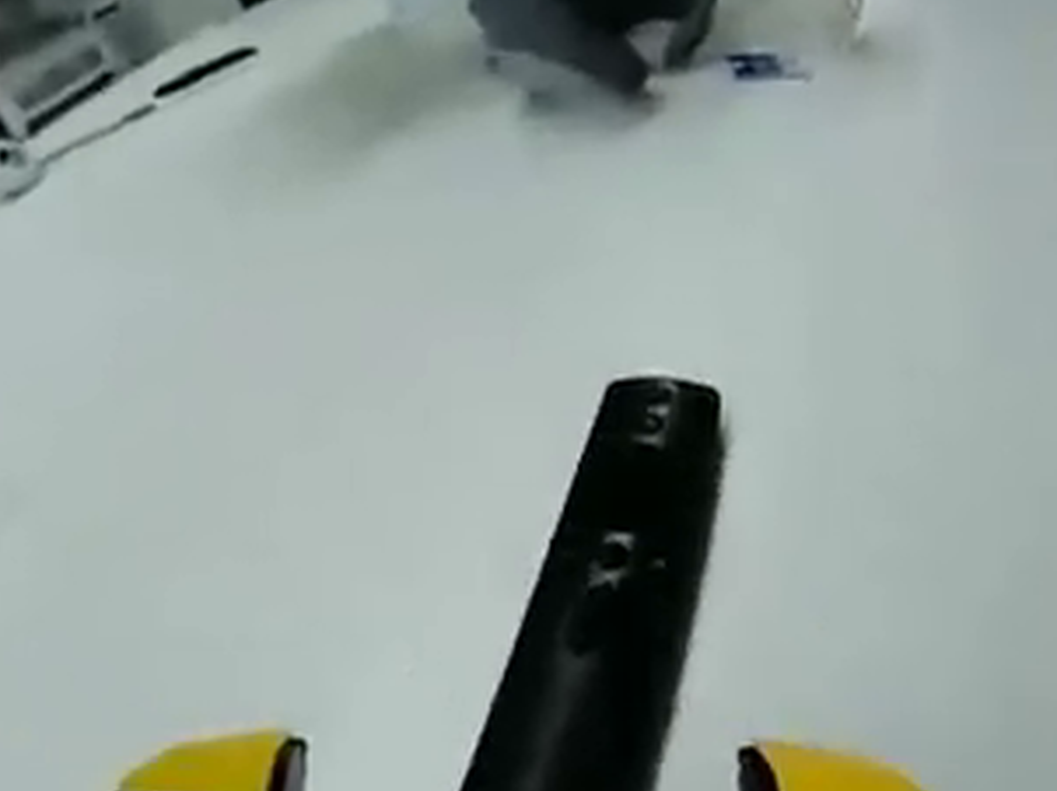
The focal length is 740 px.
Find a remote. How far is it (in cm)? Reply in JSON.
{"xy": [589, 635], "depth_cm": 16.9}
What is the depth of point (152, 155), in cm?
52.3
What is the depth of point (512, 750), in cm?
15.1
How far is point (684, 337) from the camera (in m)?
0.26
